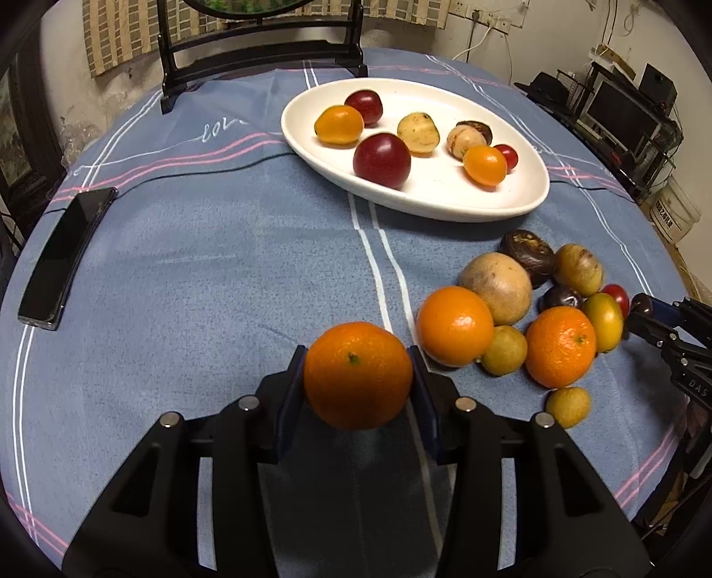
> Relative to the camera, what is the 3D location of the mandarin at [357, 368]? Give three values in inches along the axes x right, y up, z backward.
(0.0, -1.2, -3.6)
